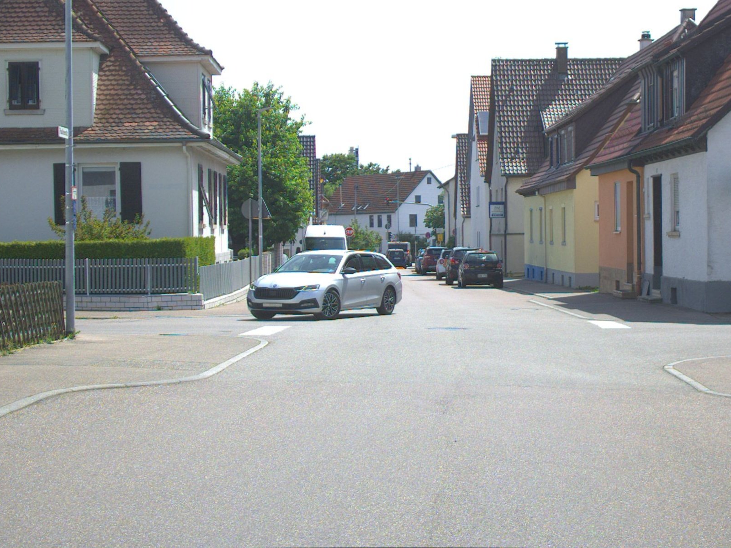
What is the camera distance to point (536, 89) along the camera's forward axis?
79.7 m

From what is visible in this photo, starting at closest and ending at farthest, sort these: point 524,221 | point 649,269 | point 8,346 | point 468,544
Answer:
point 468,544
point 8,346
point 649,269
point 524,221

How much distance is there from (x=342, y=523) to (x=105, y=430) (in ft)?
15.4

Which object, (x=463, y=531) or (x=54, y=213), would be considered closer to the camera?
(x=463, y=531)

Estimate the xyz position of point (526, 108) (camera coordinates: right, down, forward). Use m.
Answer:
(8.11, -8.31, 79.03)

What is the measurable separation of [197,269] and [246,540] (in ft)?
97.3

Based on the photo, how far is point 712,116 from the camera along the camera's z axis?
3578 cm

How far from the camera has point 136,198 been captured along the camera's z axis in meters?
42.6

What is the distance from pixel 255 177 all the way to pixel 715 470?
51.8 metres

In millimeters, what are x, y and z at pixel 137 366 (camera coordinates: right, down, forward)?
(-2664, 1077, 18349)

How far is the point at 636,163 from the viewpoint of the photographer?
42291mm

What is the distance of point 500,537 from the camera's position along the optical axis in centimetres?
834

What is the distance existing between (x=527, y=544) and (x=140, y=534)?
2.09 m

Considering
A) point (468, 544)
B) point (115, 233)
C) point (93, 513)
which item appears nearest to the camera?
point (468, 544)

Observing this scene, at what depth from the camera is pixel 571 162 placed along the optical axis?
63.2 metres

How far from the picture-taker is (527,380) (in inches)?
717

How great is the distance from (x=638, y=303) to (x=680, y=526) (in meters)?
30.1

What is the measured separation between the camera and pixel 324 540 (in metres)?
8.17

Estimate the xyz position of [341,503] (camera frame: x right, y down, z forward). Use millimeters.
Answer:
(-146, 1355, 9304)

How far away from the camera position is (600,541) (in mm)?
8238

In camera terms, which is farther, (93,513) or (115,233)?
(115,233)

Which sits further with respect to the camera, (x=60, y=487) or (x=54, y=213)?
(x=54, y=213)

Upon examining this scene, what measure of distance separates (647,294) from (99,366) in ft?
84.5
